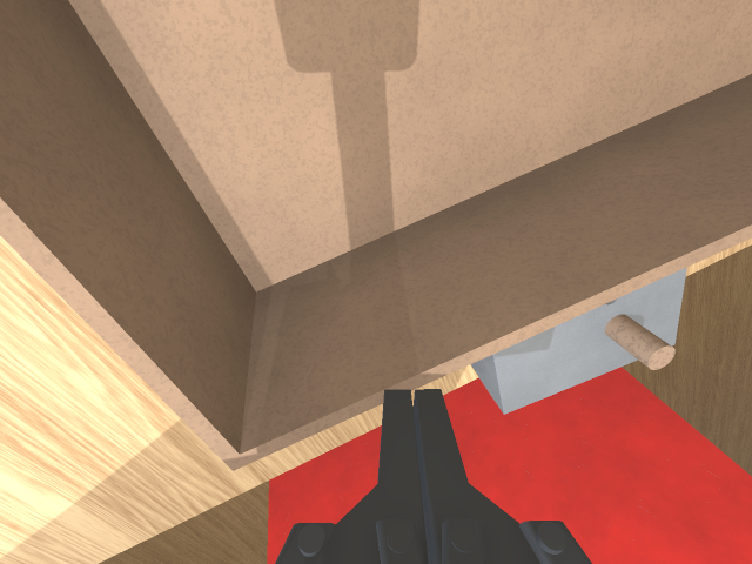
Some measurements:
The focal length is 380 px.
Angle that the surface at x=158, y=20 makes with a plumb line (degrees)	90
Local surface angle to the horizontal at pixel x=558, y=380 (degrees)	0
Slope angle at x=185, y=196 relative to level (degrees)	90
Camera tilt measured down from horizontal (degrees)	59
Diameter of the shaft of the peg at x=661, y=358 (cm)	1.2
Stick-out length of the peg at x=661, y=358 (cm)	2.3
